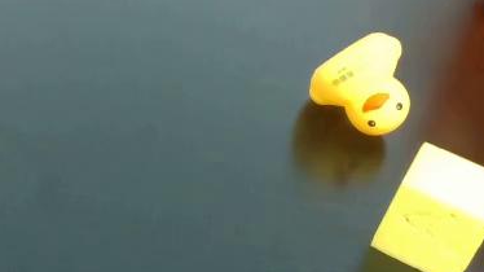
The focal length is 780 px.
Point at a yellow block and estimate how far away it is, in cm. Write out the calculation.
Position in the image: (439, 218)
Endpoints: (414, 267), (467, 161)
Size in the image = √((467 − 414)² + (267 − 161)²) = 119 px
Real size ≈ 5.0 cm
Distance from the camera = focal length × real size / size in the image = 780 × 5.0 / 119 = 32.8 cm
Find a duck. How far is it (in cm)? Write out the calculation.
Position in the image: (355, 82)
Endpoints: (347, 115), (396, 38)
Size in the image = √((396 − 347)² + (115 − 38)²) = 91 px
Real size ≈ 4.7 cm
Distance from the camera = focal length × real size / size in the image = 780 × 4.7 / 91 = 40.3 cm
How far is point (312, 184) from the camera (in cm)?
36.4
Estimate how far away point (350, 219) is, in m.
0.349
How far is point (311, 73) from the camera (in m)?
0.440
